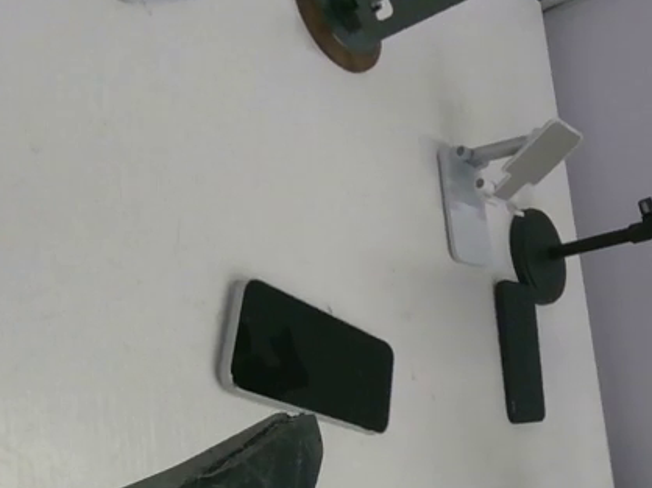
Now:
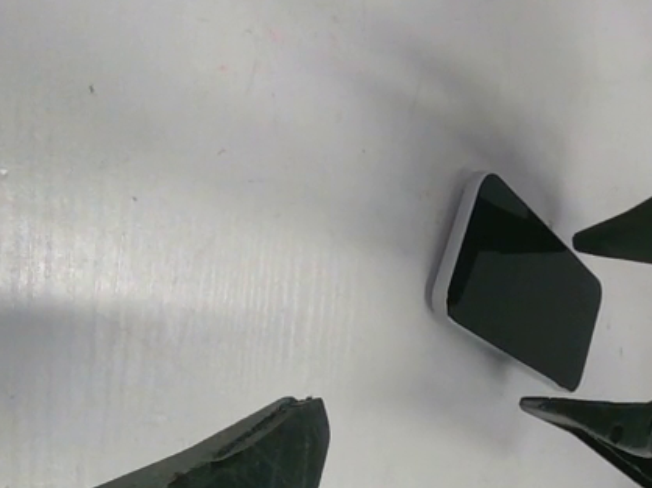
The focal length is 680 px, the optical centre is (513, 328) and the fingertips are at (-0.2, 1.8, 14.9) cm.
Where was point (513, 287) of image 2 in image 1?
[300, 361]
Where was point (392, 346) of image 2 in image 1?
[193, 417]
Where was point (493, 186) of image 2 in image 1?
[258, 288]
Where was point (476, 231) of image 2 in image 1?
[248, 323]
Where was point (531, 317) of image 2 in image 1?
[325, 380]
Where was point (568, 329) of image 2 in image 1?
[366, 385]
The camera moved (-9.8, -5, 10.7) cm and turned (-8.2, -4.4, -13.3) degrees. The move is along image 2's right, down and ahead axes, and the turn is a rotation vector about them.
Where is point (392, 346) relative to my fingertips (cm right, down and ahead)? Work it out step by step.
Same point in image 1: (193, 417)
Lens distortion: small
With the camera's turn undone = (193, 417) rotated by (8.2, 4.4, 13.3) degrees = (254, 251)
Parallax in x = 254 − 392 = -138 px
Pixels from centre = 254 − 513 = -259 px
Depth = (focal length × move right − pixels from centre × move ahead) / parallax = (680 × (-9.8) − (-259) × 10.7) / (-138) = (-6664 − (-2771.3)) / (-138) = -3892.7 / (-138) = 28.2 cm
Right of the camera = (x − centre x) × depth / focal length = (392 − 513) × 28.2 / 680 = -5.0 cm
Down from the camera = (y − centre y) × depth / focal length = (346 − 328) × 28.2 / 680 = 0.7 cm
From the fingertips = (right, down, depth) − fingertips = (-5.0, 0.7, 28.2) − (-0.2, 1.8, 14.9) = (-4.8, -1.1, 13.3) cm
Between the fingers? no
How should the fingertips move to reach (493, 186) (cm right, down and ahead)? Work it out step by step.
Same point in image 1: (258, 288)
Lens distortion: small
With the camera's turn undone = (258, 288) rotated by (8.2, 4.4, 13.3) degrees = (337, 140)
Parallax in x = 337 − 493 = -156 px
Pixels from centre = 337 − 513 = -176 px
Depth = (focal length × move right − pixels from centre × move ahead) / parallax = (680 × (-9.8) − (-176) × 10.7) / (-156) = (-6664 − (-1883.2)) / (-156) = -4780.8 / (-156) = 30.6 cm
Right of the camera = (x − centre x) × depth / focal length = (493 − 513) × 30.6 / 680 = -0.9 cm
Down from the camera = (y − centre y) × depth / focal length = (186 − 328) × 30.6 / 680 = -6.4 cm
From the fingertips = (right, down, depth) − fingertips = (-0.9, -6.4, 30.6) − (-0.2, 1.8, 14.9) = (-0.7, -8.2, 15.7) cm
Between the fingers? no
